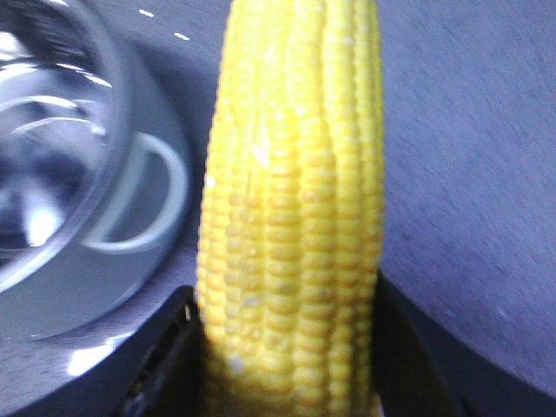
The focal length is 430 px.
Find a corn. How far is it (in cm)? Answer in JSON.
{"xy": [290, 242], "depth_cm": 9.5}
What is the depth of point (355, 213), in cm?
10.0
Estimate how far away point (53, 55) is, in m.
0.328
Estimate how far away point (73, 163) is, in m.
0.350
